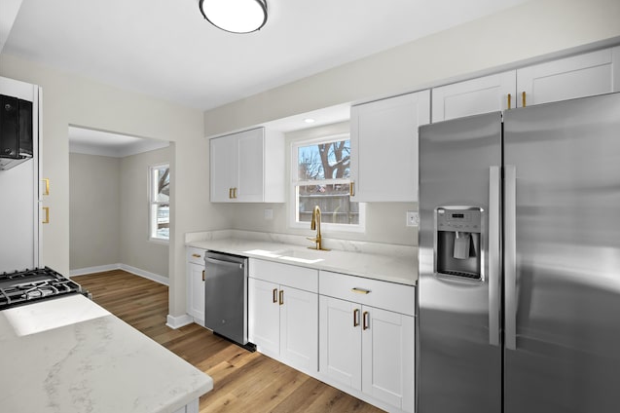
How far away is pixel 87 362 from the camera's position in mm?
853

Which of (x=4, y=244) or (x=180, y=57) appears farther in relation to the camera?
(x=180, y=57)

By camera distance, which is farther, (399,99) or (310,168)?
(310,168)

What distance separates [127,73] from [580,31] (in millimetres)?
3090

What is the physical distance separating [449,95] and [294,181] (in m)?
1.79

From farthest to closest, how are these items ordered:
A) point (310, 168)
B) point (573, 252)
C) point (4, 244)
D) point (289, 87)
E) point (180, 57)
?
point (310, 168) → point (289, 87) → point (180, 57) → point (4, 244) → point (573, 252)

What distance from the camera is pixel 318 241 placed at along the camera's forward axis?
2.89m

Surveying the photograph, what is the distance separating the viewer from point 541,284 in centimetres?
124

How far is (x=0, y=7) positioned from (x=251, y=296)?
240cm

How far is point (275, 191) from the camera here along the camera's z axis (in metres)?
3.19

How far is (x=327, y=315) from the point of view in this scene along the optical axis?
84.4 inches

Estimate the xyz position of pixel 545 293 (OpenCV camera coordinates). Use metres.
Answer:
(0.98, 0.36, 1.23)

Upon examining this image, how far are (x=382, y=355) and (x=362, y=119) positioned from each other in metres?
1.66

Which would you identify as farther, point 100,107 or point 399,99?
point 100,107

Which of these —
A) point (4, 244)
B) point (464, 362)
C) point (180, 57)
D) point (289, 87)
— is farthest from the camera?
point (289, 87)

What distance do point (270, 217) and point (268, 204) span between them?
0.16 meters

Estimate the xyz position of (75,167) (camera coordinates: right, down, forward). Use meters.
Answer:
(-4.28, -0.72, 5.40)

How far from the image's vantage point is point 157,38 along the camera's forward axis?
1.99 m

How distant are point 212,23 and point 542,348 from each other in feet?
7.55

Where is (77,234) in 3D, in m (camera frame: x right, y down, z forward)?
(-4.27, 0.51, 5.44)

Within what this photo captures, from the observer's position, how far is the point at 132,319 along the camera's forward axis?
3.49m

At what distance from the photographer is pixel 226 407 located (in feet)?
6.49

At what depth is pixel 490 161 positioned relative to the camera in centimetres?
136
